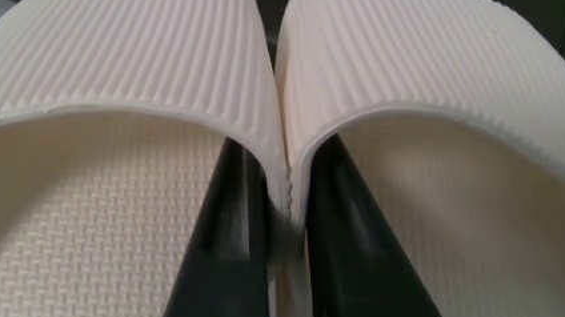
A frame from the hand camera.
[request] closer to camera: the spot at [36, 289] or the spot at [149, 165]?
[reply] the spot at [36, 289]
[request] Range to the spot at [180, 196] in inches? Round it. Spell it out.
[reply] five inches
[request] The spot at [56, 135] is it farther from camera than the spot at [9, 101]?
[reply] yes
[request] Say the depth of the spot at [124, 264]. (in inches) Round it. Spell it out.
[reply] five inches
